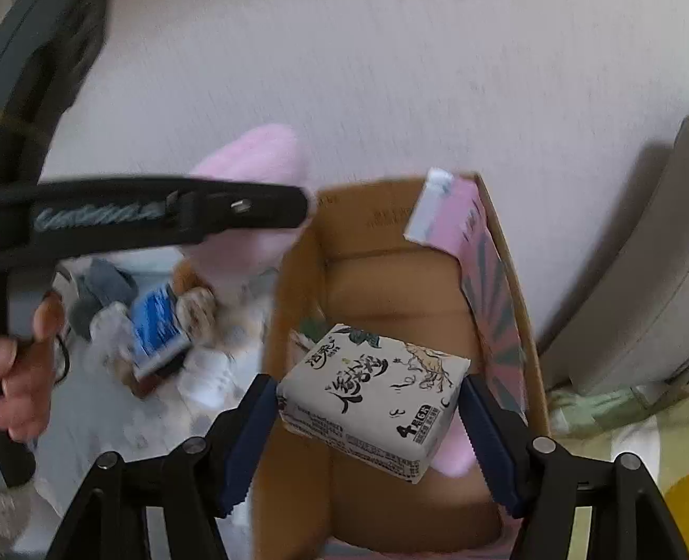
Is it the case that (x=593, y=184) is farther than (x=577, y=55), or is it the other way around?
(x=593, y=184)

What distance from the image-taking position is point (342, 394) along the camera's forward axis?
0.112 metres

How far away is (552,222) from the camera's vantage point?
302 mm

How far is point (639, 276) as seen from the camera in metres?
0.241

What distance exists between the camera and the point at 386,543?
189 millimetres

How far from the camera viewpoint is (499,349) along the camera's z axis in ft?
0.698

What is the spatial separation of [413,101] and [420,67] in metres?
0.030

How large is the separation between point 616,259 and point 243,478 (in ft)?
1.384

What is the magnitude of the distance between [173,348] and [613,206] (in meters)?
0.517

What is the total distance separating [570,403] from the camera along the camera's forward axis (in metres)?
0.395

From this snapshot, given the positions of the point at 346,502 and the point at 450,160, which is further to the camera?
the point at 450,160

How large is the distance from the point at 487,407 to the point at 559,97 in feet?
0.849

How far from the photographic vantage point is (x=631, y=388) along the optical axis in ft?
1.184

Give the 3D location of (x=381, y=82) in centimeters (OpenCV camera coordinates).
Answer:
(2.5, -15.0, 21.1)

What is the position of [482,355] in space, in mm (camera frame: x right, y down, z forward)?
(119, 65, 255)

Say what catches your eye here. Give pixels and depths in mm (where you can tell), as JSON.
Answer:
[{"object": "tissue pack", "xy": [373, 401], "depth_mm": 108}, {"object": "open cardboard box", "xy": [292, 359]}]

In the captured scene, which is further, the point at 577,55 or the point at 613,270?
the point at 613,270

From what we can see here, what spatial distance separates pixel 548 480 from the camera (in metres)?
0.055
